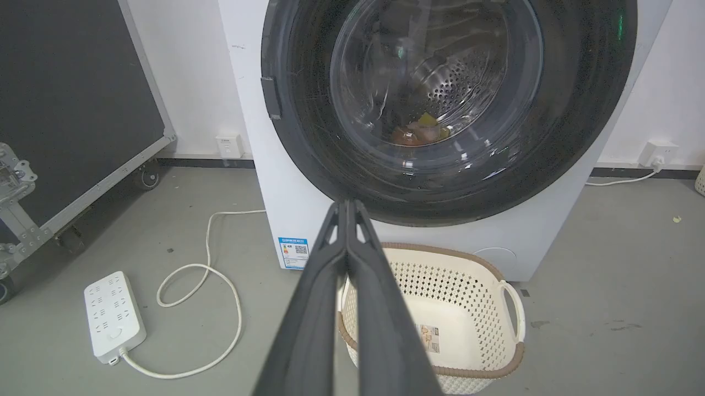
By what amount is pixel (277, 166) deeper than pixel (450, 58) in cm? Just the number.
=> 10.0
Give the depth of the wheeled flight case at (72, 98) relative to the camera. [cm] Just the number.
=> 70.9
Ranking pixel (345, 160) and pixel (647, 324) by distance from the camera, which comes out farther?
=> pixel (647, 324)
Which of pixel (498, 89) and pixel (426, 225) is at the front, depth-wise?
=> pixel (498, 89)
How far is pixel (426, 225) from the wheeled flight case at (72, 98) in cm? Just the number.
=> 99.7
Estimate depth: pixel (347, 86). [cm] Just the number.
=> 44.6
